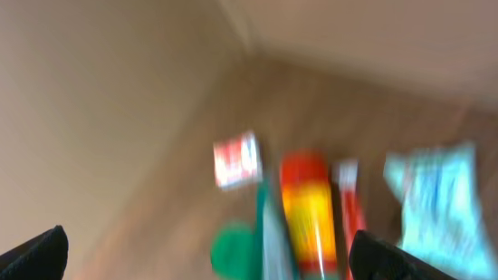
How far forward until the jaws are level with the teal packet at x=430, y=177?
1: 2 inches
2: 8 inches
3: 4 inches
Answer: 2
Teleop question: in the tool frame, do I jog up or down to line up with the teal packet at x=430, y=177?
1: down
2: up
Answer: 1
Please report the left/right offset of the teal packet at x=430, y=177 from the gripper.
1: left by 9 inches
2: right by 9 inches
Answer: 2
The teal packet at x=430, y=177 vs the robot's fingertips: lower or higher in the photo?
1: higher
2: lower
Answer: 1
